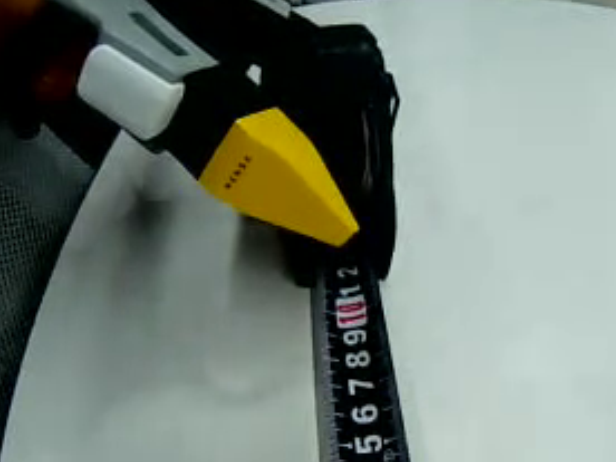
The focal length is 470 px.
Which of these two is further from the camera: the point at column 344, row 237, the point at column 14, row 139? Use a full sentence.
Out of the point at column 344, row 237 and the point at column 14, row 139, the one further from the camera is the point at column 14, row 139.
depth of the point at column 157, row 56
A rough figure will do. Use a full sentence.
In this image, the depth of the point at column 157, row 56 is roughly 0.13 m.
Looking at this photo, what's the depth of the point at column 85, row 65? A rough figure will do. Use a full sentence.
The point at column 85, row 65 appears at a camera distance of 0.13 m.
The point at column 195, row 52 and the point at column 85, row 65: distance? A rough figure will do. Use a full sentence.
The distance of the point at column 195, row 52 from the point at column 85, row 65 is about 0.04 m.
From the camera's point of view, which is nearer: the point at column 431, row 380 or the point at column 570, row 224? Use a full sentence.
Looking at the point at column 431, row 380 and the point at column 570, row 224, the camera sits closer to the point at column 431, row 380.
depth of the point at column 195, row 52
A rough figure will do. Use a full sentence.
The point at column 195, row 52 has a depth from the camera of 0.15 m.
